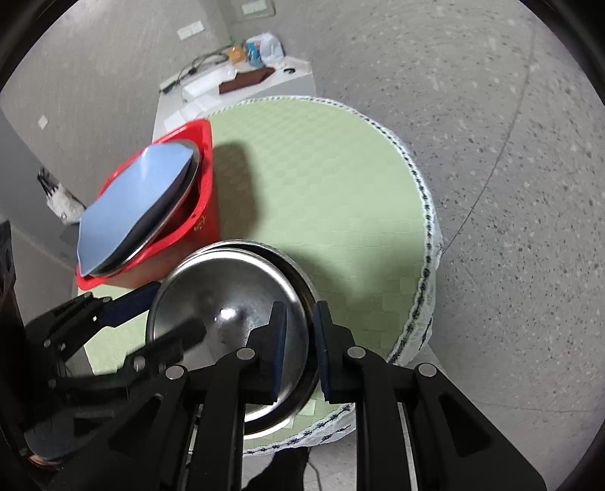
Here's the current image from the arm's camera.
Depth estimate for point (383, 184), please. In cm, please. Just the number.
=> 23.7
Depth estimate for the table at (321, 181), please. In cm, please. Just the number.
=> 25.7
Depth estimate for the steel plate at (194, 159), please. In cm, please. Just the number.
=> 19.3
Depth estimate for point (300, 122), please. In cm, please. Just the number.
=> 31.9
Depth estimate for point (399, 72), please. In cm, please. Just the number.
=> 32.2
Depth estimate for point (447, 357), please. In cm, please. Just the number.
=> 76.3
